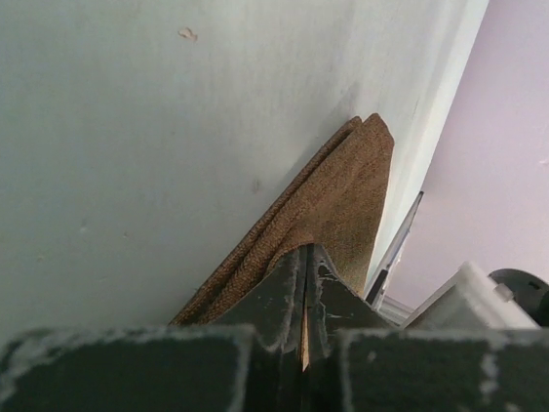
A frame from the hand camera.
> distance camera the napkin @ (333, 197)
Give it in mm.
159 millimetres
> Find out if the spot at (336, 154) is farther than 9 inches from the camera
no
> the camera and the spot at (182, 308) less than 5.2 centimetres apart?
no
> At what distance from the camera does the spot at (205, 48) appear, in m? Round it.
0.07 metres
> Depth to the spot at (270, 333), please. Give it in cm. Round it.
7 centimetres
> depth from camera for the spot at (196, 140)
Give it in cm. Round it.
8 centimetres
